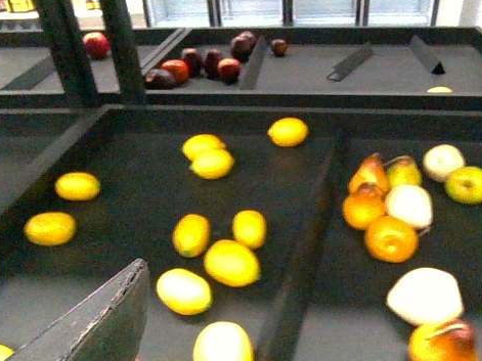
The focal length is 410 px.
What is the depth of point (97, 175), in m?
0.894
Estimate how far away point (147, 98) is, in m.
1.128
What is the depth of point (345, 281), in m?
0.632
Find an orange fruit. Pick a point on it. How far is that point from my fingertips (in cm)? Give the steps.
Where the fingertips would meet: at (314, 277), depth: about 10.0 cm
Orange fruit: at (390, 237), depth: about 64.6 cm
Forward = object depth - fingertip depth = 64.6 - 10.0 = 54.6 cm
Right of the fingertips: about 16.2 cm
Down from the fingertips: about 6.0 cm
Total distance = sqrt(forward^2 + right^2 + down^2) = sqrt(54.6^2 + 16.2^2 + 6.0^2) = 57.3 cm
